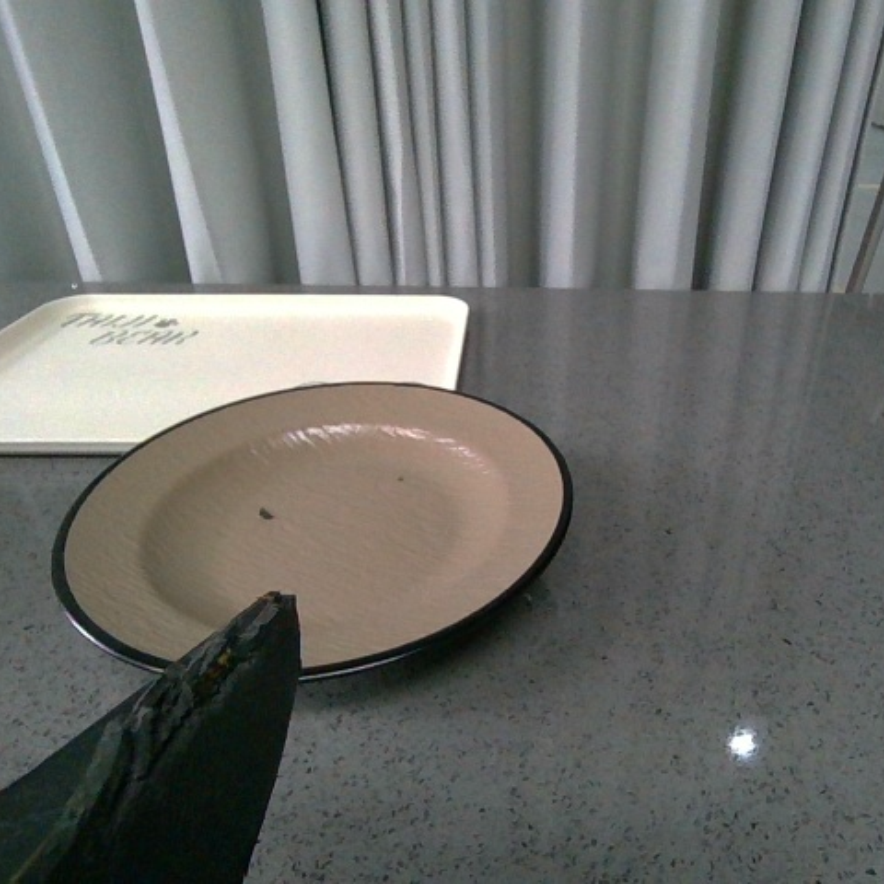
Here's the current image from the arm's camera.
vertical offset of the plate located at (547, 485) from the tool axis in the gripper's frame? 11.6 cm down
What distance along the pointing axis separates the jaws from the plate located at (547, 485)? 21.3 cm
